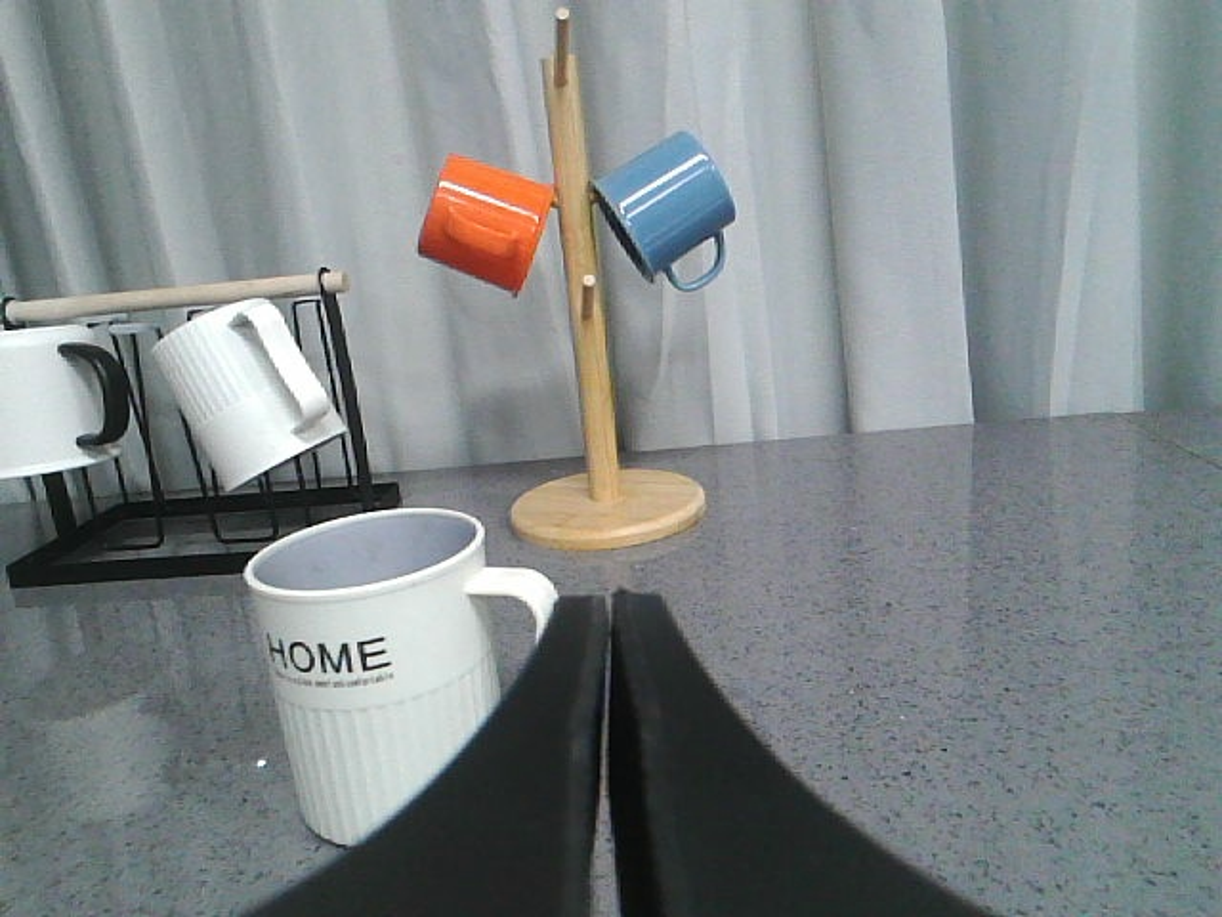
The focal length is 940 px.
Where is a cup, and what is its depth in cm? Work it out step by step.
Pixel: (669, 201)
Edges: (625, 247), (725, 188)
Size in the image = √((725 − 625)² + (247 − 188)²) = 116 px
Physical size ≈ 7.1 cm
Depth = focal length × physical size / size in the image = 940 × 7.1 / 116 = 57.5 cm
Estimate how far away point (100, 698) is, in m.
0.455
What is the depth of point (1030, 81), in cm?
68.4
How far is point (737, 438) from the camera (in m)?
0.777
